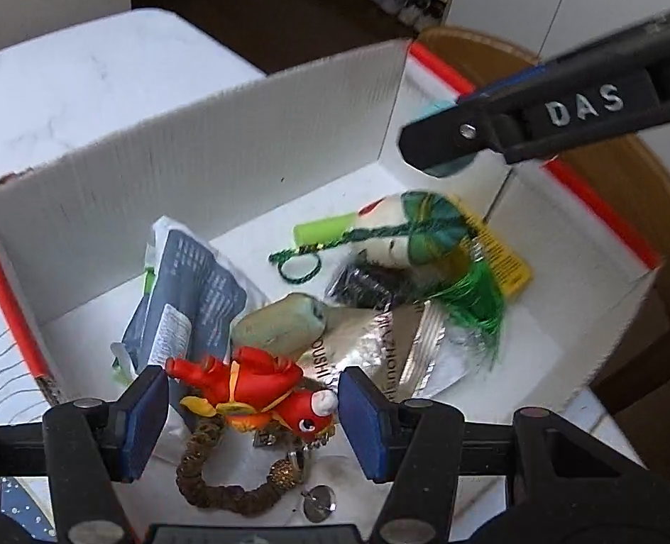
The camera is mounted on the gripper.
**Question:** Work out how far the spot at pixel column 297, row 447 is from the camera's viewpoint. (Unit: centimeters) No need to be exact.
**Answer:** That's 26 cm.

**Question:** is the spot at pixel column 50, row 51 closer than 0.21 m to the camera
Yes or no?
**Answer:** No

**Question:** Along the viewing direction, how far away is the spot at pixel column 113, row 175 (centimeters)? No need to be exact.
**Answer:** Roughly 24 cm.

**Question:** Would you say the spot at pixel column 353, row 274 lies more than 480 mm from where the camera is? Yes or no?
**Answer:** No

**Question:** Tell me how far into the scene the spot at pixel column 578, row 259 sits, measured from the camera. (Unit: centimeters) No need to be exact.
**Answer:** Roughly 30 cm from the viewpoint.

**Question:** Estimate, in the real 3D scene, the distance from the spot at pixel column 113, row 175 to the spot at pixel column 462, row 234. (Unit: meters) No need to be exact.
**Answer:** ~0.18 m

